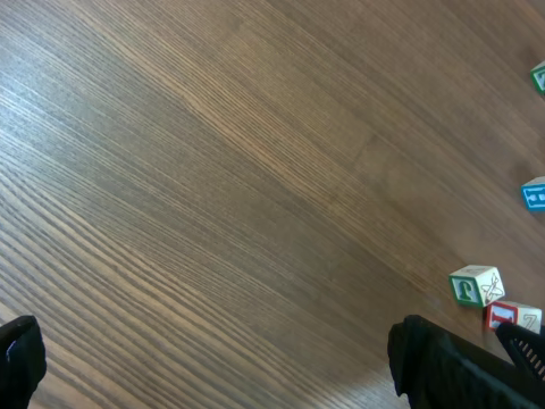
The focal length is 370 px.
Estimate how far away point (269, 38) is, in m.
0.339
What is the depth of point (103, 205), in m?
0.283
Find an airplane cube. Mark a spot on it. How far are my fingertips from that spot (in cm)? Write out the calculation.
Where the fingertips would meet: pixel (218, 336), depth ≈ 9.5 cm
Airplane cube: pixel (477, 285), depth ≈ 34.4 cm
Ahead = object depth - fingertip depth = 34.4 - 9.5 = 24.9 cm
Right of the fingertips ≈ 24.1 cm
Down from the fingertips ≈ 4.2 cm
Distance = √(ahead² + right² + down²) = √(24.9² + 24.1² + 4.2²) = 34.9 cm
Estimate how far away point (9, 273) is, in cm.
26.0
